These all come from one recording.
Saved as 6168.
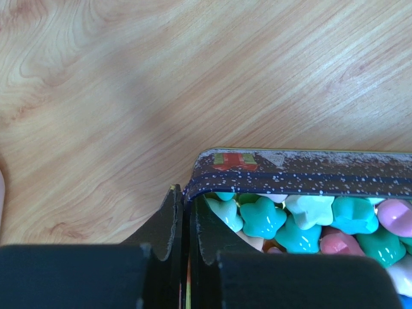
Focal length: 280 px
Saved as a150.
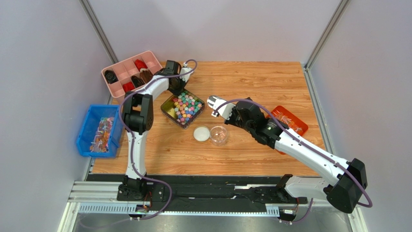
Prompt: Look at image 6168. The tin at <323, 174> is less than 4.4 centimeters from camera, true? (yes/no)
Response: no

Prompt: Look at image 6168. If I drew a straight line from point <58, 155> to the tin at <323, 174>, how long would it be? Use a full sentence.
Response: Point <58, 155> and the tin at <323, 174> sit about 14.0 centimeters from each other.

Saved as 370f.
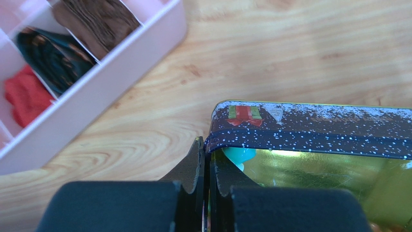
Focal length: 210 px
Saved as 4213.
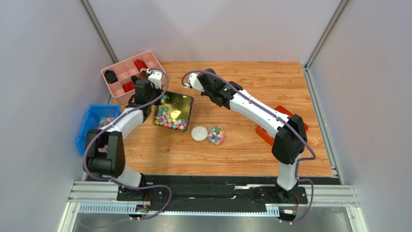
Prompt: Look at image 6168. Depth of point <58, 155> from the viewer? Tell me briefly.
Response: The photo places point <58, 155> at a depth of 15.8 centimeters.

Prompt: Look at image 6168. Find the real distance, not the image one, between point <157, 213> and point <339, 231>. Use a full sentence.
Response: The segment joining point <157, 213> and point <339, 231> has a length of 9.5 centimeters.

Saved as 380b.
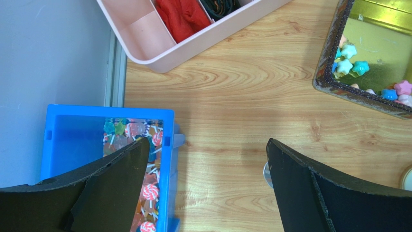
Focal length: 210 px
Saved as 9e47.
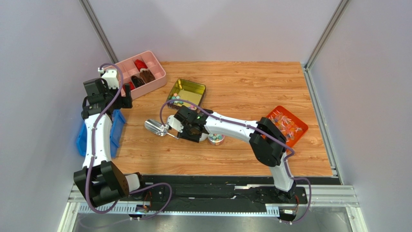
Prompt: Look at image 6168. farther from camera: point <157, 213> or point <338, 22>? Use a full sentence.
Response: Between point <338, 22> and point <157, 213>, the one that lies farther from the camera is point <338, 22>.

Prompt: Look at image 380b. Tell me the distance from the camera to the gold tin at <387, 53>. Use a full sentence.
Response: Along the camera's viewing axis, the gold tin at <387, 53> is 34.5 centimeters out.

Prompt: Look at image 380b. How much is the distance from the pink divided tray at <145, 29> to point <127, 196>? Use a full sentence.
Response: In the real scene, the pink divided tray at <145, 29> and point <127, 196> are separated by 32.9 centimeters, point to point.

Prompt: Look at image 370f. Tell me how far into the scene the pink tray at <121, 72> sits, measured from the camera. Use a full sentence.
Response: The distance between the lens and the pink tray at <121, 72> is 23.6 centimeters.

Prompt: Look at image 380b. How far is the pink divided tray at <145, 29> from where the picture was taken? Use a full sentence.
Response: From the lens, the pink divided tray at <145, 29> is about 36.5 centimeters away.

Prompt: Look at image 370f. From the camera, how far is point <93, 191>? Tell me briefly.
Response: From the lens, point <93, 191> is about 3.2 centimeters away.

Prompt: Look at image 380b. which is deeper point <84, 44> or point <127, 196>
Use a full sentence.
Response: Depth comparison of point <84, 44> and point <127, 196>: the farther is point <84, 44>.

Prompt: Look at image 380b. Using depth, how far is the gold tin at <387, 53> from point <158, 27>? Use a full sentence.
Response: Measured in 3D, the distance from the gold tin at <387, 53> to point <158, 27> is 39.0 centimeters.

